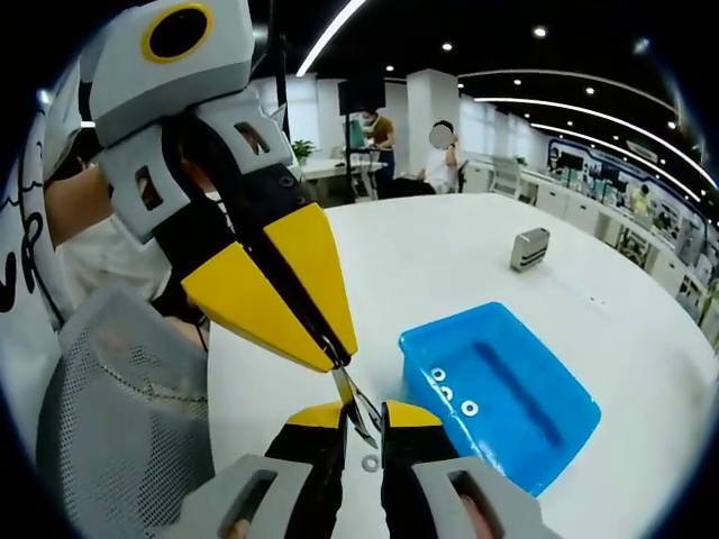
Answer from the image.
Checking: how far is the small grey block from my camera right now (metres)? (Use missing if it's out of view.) From the lens, the small grey block is about 0.338 m away.
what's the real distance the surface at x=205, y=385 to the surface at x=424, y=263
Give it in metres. Taking depth into account, the surface at x=205, y=385 and the surface at x=424, y=263 are 0.385 m apart.
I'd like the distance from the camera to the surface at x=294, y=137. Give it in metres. Relative to the camera, the surface at x=294, y=137 sits at a depth of 3.634 m.
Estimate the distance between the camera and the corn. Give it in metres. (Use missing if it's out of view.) missing
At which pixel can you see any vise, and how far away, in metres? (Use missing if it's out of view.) missing
